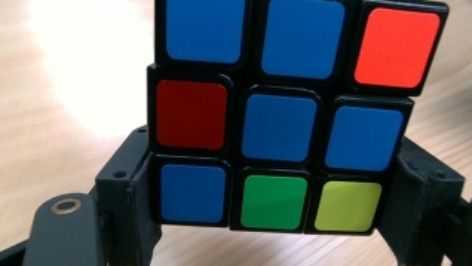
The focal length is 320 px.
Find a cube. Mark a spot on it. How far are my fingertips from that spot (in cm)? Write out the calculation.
Where the fingertips would meet: at (257, 145), depth: about 11.2 cm
Cube: at (285, 103), depth: about 7.4 cm
Ahead = object depth - fingertip depth = 7.4 - 11.2 = -3.8 cm
Right of the fingertips: about 0.3 cm
Down from the fingertips: about -1.0 cm
Straight-line distance = sqrt(ahead^2 + right^2 + down^2) = sqrt((-3.8)^2 + 0.3^2 + (-1.0)^2) = 3.9 cm
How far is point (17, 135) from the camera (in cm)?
16.7
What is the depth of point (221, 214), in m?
0.084
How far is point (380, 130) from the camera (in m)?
0.076
